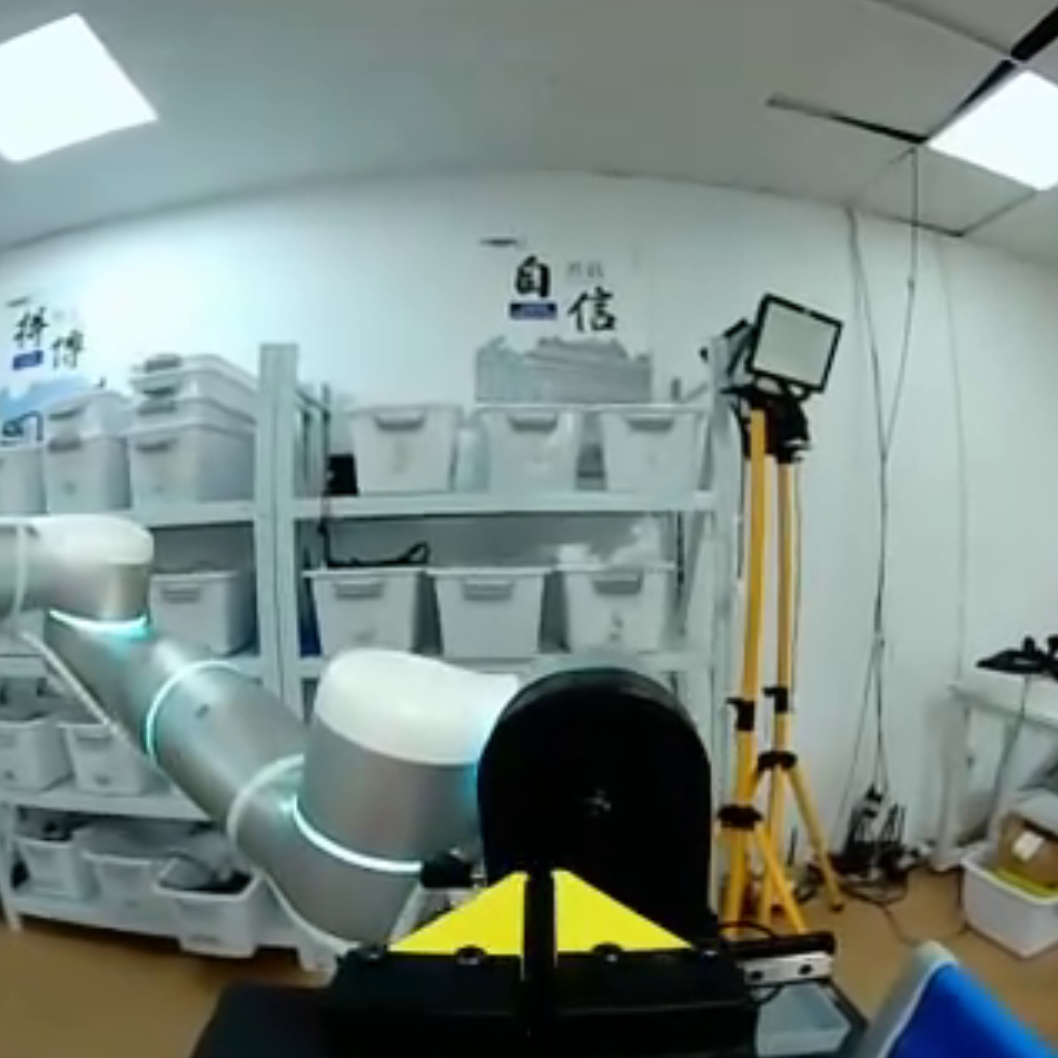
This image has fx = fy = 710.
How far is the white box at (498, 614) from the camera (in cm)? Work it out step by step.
Physical size ≈ 23.7 cm
Edges: (442, 614), (539, 614)
Size in the image = 539 - 442 = 97 px
Distance = focal length · physical size / size in the image = 710 · 23.7 / 97 = 173.5 cm
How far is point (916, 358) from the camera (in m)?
2.390
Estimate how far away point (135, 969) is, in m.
1.718
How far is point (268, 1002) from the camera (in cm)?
66.2
